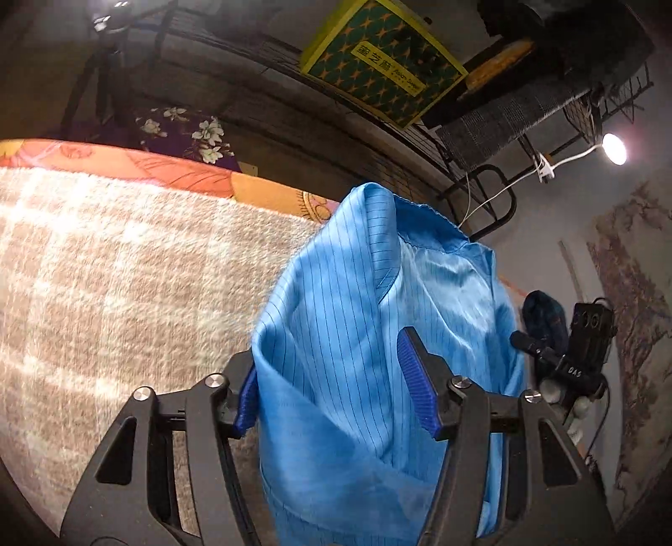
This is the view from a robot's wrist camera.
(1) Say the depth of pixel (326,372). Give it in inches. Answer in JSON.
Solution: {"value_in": 4.6}
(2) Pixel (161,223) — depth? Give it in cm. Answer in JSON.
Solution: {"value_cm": 10.4}
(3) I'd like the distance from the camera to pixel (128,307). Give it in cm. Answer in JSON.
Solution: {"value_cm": 8.1}
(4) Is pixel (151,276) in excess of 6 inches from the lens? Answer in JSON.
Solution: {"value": false}
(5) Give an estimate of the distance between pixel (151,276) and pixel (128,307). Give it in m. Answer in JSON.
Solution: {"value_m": 0.018}
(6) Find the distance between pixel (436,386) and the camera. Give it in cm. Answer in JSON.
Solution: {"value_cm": 7.7}
